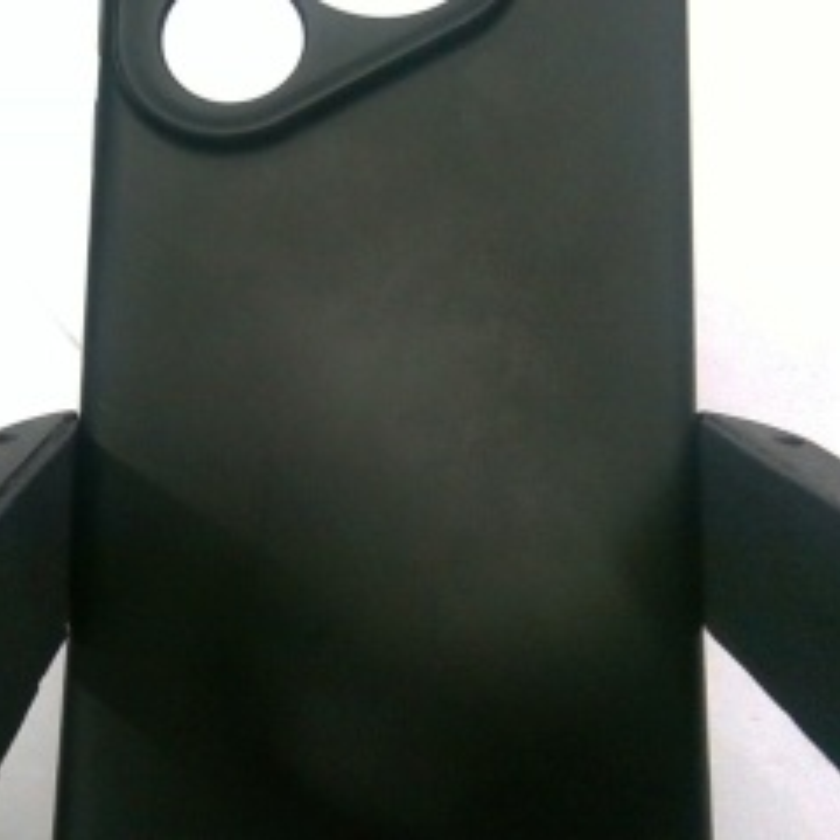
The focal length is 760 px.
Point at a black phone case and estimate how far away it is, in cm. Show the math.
Location: (386, 656)
Opposite edges: (82, 420), (691, 420)
Span in the image = 691 - 82 = 609 px
Physical span ~ 6.6 cm
Depth = focal length * physical span / span in the image = 760 * 6.6 / 609 = 8.2 cm
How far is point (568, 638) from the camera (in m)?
0.08
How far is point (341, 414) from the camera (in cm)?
8.2
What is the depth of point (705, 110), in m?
0.18
